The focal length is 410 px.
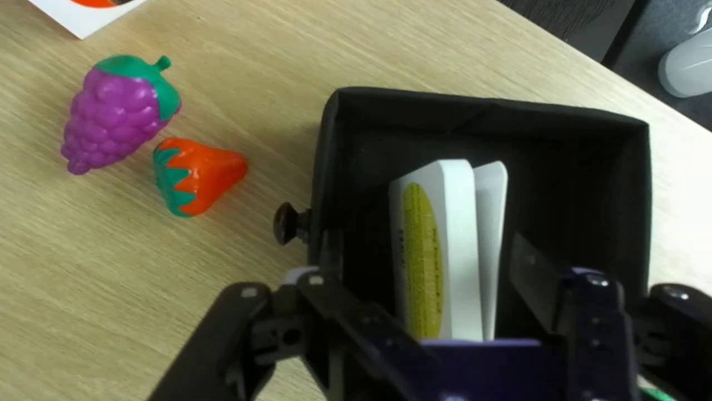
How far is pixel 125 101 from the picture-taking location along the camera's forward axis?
0.693 ft

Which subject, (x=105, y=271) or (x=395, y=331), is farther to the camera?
(x=105, y=271)

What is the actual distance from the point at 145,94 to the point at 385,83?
142 millimetres

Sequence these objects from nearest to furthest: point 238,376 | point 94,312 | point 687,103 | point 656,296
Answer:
point 238,376
point 656,296
point 94,312
point 687,103

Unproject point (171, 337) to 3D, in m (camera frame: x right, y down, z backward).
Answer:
(-0.113, 0.083, -0.251)

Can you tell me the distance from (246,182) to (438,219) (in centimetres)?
14.1

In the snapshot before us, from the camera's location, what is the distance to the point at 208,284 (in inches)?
10.02

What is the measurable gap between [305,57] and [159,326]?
19.2 centimetres

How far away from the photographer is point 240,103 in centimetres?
26.0

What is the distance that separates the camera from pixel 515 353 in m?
0.093

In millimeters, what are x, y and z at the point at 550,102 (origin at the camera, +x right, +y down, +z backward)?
(132, -68, -277)

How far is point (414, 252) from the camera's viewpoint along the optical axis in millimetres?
193

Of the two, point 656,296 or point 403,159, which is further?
point 403,159

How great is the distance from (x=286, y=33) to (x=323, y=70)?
34mm

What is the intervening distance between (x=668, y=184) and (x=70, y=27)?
395 millimetres

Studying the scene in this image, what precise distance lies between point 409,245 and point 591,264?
0.120 m

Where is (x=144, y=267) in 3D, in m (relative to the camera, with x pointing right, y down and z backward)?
(-0.130, 0.040, -0.251)

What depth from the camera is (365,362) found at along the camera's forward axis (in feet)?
0.282

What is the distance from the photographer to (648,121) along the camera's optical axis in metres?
0.282

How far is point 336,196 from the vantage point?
256 millimetres

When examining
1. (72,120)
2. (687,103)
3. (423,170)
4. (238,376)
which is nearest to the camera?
(238,376)

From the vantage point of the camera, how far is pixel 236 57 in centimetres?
26.1

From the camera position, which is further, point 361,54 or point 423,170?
point 361,54
